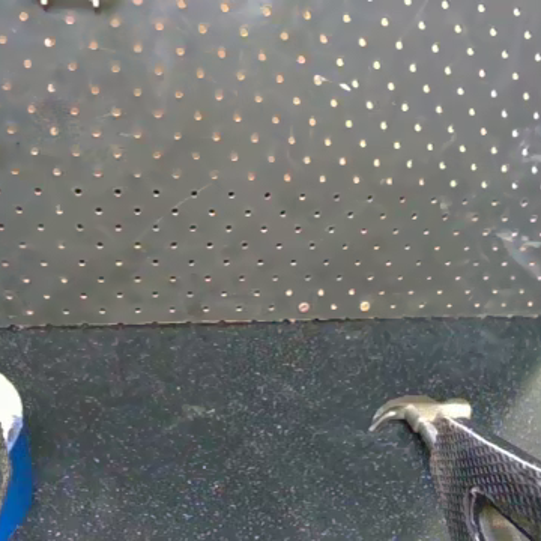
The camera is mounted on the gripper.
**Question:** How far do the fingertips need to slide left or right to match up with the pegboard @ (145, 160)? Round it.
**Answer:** Left: 5 cm.

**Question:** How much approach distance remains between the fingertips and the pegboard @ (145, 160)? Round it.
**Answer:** About 24 cm.

